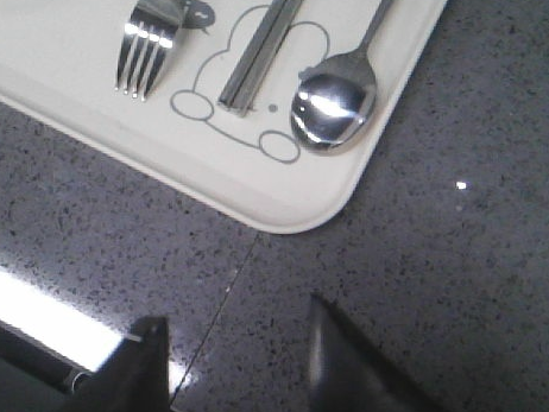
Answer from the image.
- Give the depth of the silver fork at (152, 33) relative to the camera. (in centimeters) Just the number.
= 28.4
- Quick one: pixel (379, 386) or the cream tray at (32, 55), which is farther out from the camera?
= cream tray at (32, 55)
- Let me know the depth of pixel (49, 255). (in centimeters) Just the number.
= 26.3
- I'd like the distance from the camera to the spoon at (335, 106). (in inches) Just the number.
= 10.8
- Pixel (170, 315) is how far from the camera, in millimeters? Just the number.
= 259
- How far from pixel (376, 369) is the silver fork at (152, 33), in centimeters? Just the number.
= 23.5
